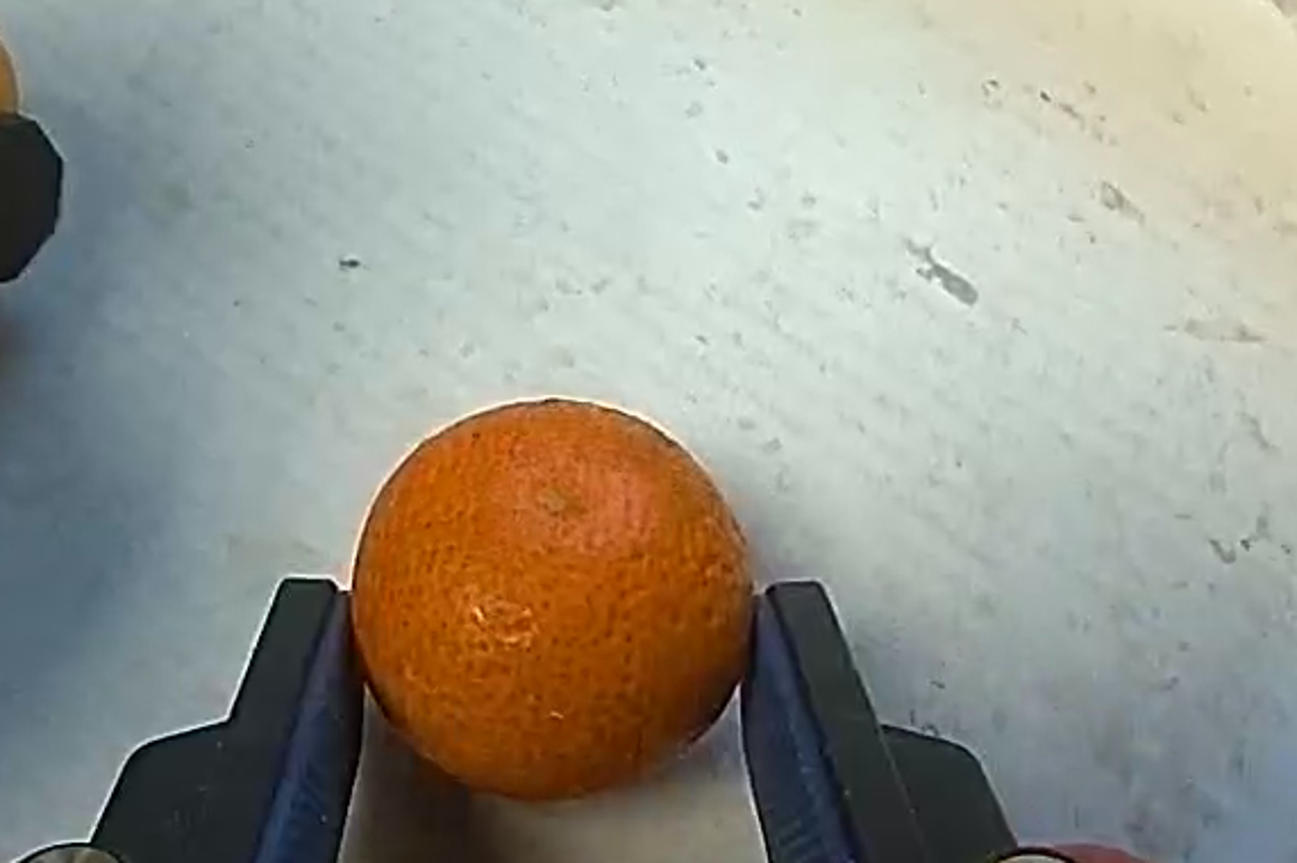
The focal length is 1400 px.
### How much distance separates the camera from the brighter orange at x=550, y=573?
0.107 metres

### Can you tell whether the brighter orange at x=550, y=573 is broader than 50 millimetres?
no

